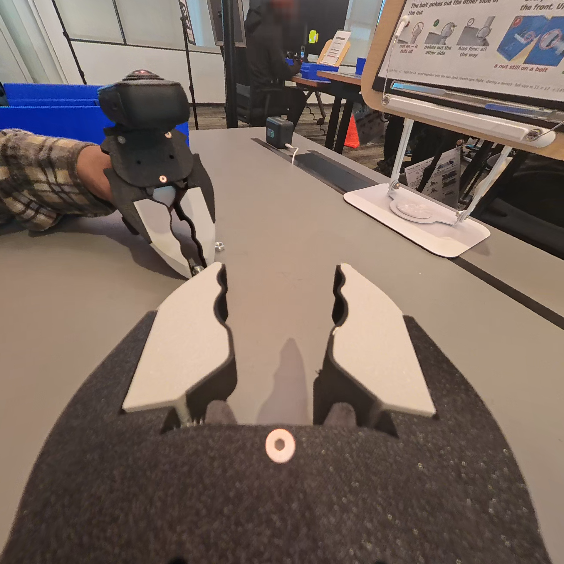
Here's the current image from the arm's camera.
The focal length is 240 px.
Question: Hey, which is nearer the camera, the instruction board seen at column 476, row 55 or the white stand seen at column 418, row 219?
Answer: the instruction board

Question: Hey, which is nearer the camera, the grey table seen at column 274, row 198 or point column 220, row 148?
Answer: the grey table seen at column 274, row 198

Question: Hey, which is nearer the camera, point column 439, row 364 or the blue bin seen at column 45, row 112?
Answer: point column 439, row 364

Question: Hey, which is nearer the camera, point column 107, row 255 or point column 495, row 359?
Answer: point column 495, row 359

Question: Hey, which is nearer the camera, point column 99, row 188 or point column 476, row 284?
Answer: point column 99, row 188

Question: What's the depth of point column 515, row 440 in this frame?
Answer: ~18.3 centimetres

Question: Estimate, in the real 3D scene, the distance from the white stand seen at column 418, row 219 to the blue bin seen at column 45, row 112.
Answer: ~61.1 centimetres

